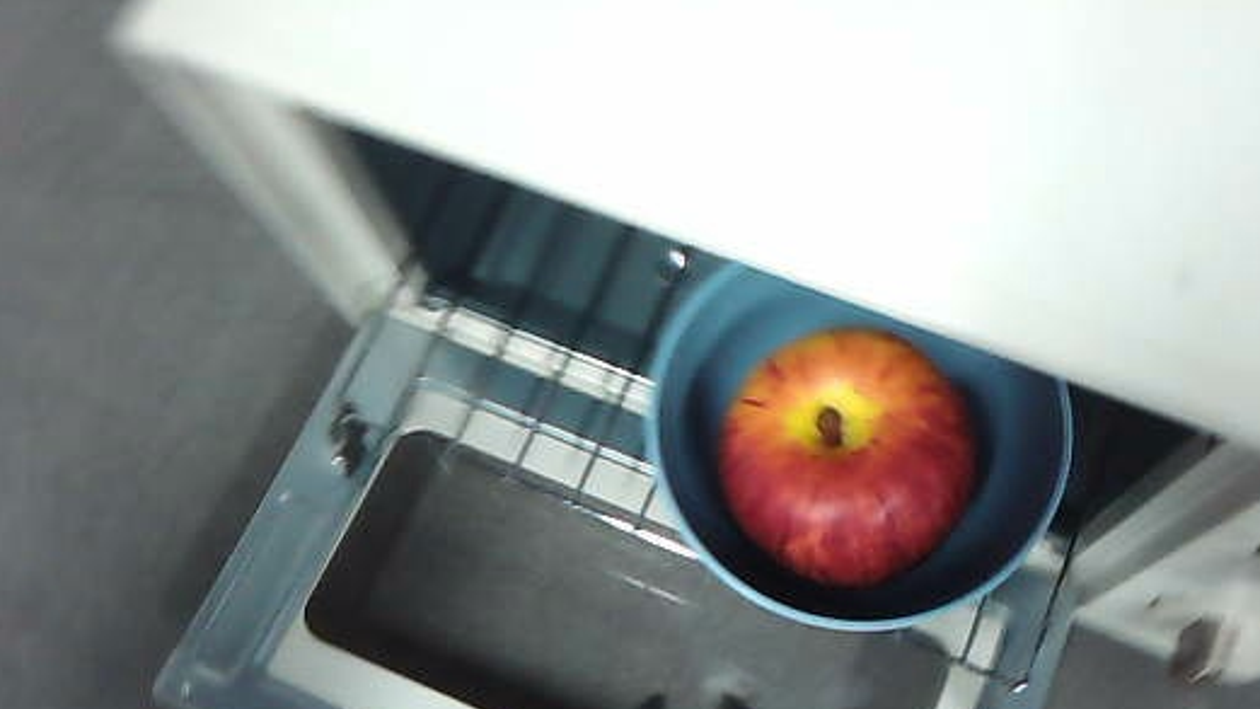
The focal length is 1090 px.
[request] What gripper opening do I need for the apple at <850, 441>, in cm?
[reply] Approximately 7.1 cm.
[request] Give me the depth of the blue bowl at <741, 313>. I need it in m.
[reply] Around 0.312 m.
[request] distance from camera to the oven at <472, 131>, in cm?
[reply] I'd estimate 25.5 cm.
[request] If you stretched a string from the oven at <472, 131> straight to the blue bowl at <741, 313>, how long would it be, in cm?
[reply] Looks like 9.2 cm.
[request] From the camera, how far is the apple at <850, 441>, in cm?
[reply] 29.8 cm or so.
